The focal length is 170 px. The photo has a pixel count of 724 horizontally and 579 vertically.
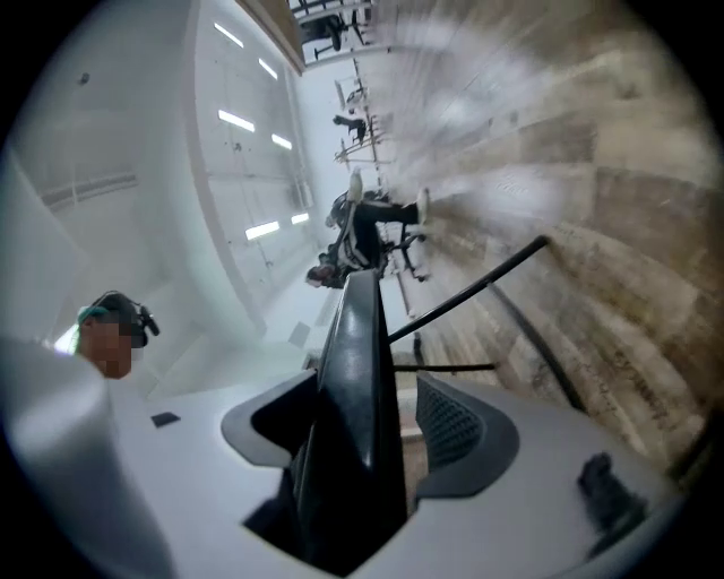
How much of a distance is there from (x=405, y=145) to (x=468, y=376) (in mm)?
1899

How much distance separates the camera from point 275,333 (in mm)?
2232

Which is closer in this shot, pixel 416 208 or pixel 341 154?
pixel 416 208

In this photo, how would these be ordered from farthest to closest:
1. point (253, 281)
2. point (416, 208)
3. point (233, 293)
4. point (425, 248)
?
point (253, 281)
point (233, 293)
point (425, 248)
point (416, 208)

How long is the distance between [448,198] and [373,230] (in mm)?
704

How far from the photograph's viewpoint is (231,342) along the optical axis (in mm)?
2286

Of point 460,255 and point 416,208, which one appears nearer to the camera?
point 460,255

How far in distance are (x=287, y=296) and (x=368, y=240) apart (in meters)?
3.19

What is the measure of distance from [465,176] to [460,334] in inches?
29.32

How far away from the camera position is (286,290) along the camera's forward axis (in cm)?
424.5

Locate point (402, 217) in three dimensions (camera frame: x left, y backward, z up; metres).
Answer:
(-0.278, -1.196, 0.525)

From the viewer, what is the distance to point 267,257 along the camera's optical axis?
410.0 cm

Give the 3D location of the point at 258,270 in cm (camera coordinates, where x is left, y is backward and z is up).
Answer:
(252.9, -370.6, 42.8)

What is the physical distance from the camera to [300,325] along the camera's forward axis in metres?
2.35

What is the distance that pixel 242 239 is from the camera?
132.17 inches

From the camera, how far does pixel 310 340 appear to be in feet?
7.31

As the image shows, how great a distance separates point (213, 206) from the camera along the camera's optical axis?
1.54m
